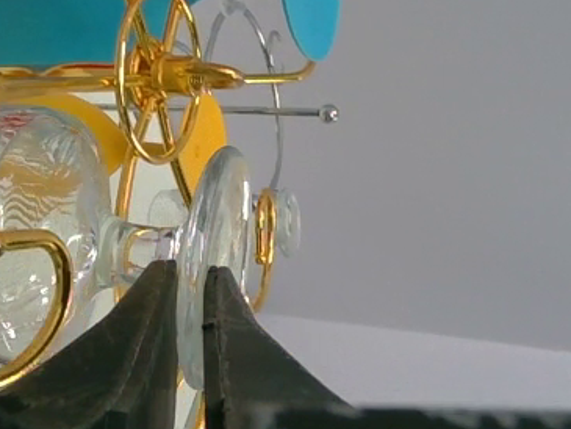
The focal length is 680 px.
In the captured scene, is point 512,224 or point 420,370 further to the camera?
point 420,370

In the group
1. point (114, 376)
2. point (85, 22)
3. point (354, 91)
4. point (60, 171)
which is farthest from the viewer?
point (354, 91)

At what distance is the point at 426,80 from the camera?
2.417ft

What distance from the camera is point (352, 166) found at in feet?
2.85

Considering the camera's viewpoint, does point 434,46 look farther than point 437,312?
No

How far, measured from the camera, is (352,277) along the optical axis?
41.89 inches

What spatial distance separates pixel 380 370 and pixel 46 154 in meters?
1.01

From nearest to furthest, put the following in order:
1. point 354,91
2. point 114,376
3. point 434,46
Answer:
point 114,376
point 434,46
point 354,91

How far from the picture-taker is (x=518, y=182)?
81.9cm

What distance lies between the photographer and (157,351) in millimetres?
94

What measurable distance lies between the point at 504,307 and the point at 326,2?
0.81 meters

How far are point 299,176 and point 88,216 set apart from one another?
29.67 inches

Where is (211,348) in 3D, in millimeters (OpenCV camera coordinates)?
(-10, 19, 94)

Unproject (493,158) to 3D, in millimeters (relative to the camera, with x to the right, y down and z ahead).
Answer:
(235, -64, 799)

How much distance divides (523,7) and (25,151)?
594 millimetres

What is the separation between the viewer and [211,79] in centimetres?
20.8

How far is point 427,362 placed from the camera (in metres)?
1.10

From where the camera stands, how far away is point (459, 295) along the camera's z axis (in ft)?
3.37

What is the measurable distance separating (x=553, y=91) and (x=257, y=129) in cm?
33.7

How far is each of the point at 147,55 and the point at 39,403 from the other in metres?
0.15

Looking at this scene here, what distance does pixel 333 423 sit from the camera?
3.3 centimetres

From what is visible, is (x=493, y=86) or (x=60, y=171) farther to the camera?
(x=493, y=86)

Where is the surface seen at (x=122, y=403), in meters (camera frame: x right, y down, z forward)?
(-0.018, 0.020, 0.072)
